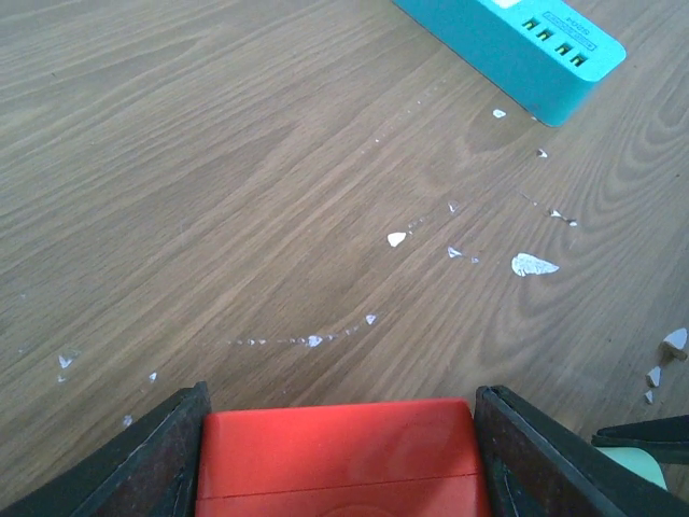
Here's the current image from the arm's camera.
From the lens, the spot at pixel (462, 277) is about 17.8 centimeters away.
Seen from the camera, the spot at pixel (263, 467) lies at a depth of 8.0 centimeters.
The scene depth at the spot at pixel (561, 238) is 19.8 centimeters.
From where the picture was taken, the spot at pixel (593, 444) is about 13.0 centimeters away.
The spot at pixel (216, 456) has a depth from the camera of 8.0 centimeters.
